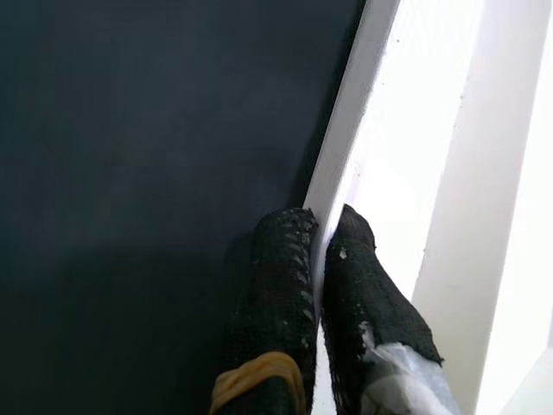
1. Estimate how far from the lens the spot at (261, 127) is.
I'd say 12.8 centimeters.
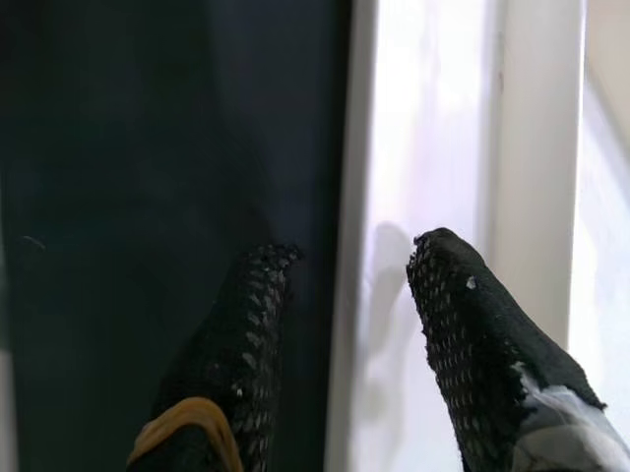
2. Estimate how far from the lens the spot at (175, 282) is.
I'd say 12.2 centimeters.
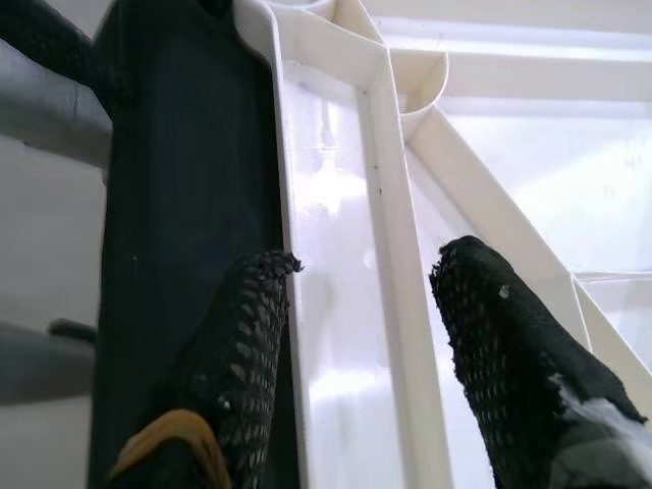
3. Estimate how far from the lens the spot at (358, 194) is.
I'd say 18.6 centimeters.
